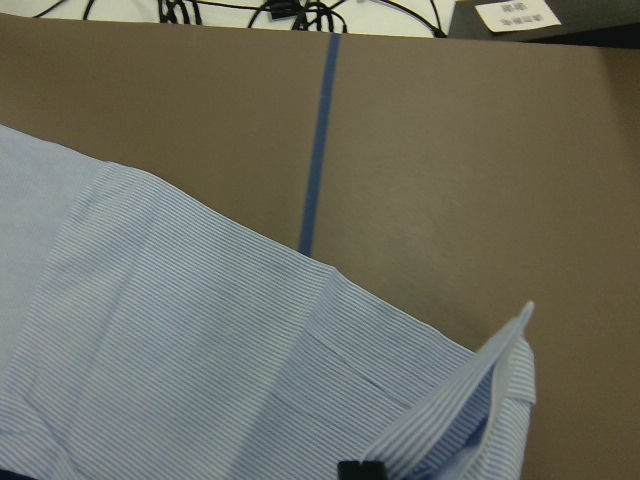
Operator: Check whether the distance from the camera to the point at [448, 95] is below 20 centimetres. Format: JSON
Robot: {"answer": false}
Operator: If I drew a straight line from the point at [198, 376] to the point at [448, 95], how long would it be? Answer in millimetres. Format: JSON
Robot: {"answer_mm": 311}
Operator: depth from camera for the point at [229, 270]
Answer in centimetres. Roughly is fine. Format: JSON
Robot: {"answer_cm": 34}
